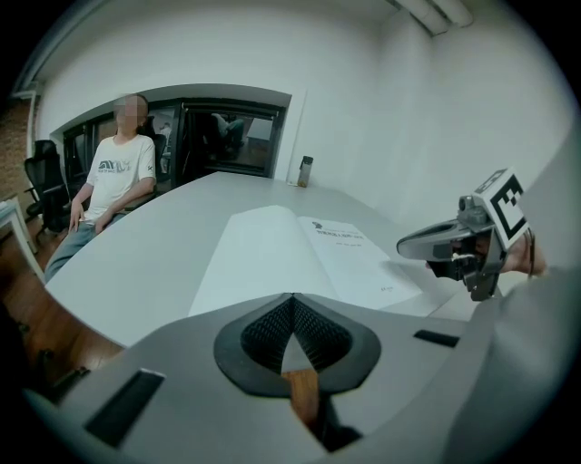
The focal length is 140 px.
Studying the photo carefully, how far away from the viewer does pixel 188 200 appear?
1.109 feet

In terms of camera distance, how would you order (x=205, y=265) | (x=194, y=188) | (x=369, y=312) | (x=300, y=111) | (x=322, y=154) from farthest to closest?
(x=322, y=154) > (x=300, y=111) > (x=194, y=188) > (x=205, y=265) > (x=369, y=312)

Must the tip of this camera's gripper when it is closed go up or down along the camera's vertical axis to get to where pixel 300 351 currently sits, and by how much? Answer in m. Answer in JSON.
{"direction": "down", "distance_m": 0.062}

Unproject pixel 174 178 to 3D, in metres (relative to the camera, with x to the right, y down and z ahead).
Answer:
(-1.079, -0.479, 1.002)

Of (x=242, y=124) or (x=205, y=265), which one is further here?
(x=242, y=124)

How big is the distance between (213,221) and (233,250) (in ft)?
0.379

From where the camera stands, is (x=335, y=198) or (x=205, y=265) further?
(x=335, y=198)

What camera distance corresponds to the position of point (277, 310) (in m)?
0.083

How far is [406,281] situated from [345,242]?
0.144 m

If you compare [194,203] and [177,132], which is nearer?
[194,203]

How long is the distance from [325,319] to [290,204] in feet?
1.385

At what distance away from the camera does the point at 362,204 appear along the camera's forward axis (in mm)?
796

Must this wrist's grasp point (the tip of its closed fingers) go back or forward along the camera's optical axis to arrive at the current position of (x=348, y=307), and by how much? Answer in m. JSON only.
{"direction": "back", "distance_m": 0.033}

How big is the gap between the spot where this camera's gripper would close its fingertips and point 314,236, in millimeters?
181

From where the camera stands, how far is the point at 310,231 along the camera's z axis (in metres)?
0.296

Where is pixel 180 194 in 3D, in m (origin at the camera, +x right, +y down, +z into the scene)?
(-0.360, -0.115, 0.367)

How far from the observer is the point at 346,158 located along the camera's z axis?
3.124 feet

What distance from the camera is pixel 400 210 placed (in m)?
0.646

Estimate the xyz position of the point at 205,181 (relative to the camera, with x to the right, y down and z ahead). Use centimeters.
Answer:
(-39.0, -21.9, 54.8)

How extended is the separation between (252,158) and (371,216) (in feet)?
3.887

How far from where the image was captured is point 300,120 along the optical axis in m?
0.792

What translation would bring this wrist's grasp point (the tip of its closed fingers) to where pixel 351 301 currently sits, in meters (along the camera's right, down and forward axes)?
(0.069, 0.038, 0.043)

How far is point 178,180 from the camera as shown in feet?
3.421

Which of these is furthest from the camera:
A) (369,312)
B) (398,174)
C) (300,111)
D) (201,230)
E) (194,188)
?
(300,111)

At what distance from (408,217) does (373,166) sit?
42.5cm

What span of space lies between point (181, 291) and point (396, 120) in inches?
46.31

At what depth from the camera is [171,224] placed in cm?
22.5
